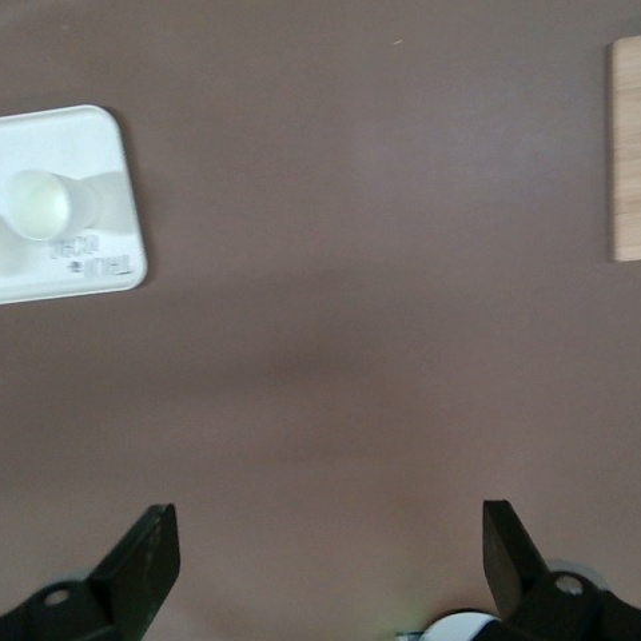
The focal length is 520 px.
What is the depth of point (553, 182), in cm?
59.3
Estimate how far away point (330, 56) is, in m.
0.58
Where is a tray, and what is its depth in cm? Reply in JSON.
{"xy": [95, 275], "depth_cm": 65.4}
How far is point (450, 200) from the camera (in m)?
0.61
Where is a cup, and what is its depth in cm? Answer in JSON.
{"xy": [42, 199], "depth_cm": 58.7}
